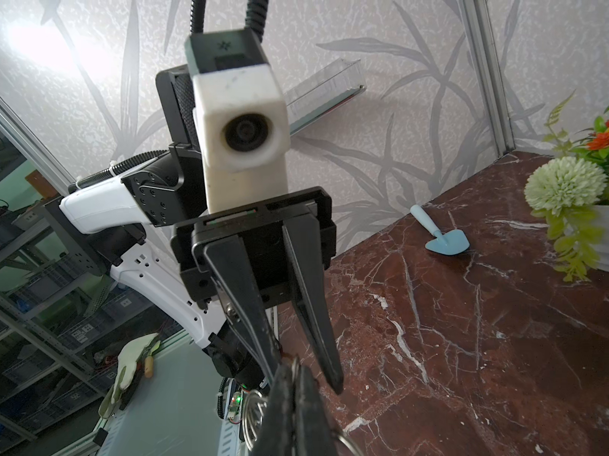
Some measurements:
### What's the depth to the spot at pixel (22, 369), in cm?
about 209.3 cm

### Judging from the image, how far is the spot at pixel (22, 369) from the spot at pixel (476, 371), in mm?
about 3358 mm

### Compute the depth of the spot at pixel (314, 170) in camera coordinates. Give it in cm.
about 70.9 cm

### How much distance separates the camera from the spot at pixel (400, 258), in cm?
about 58.0 cm

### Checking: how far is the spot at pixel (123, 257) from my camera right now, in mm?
about 381 mm

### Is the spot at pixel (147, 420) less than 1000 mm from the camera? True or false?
true

